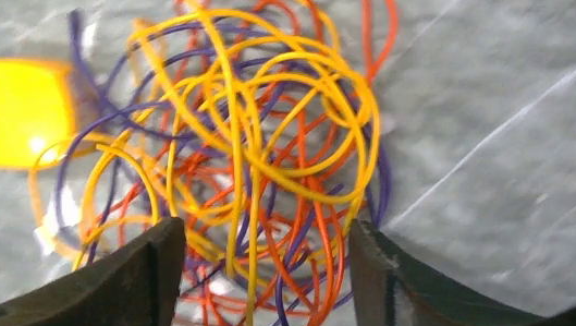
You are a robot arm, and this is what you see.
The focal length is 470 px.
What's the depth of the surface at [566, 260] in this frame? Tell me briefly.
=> Somewhere near 15.2 cm.
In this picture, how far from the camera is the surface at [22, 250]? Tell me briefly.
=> About 22.3 cm from the camera.
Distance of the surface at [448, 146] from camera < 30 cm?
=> Yes
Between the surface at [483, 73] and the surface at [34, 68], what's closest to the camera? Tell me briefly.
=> The surface at [483, 73], by the look of it.
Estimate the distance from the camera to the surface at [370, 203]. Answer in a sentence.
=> I'd estimate 16.5 cm.
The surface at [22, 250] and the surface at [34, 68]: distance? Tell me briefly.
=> Roughly 9.8 cm in a straight line.
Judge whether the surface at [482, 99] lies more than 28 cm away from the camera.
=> No
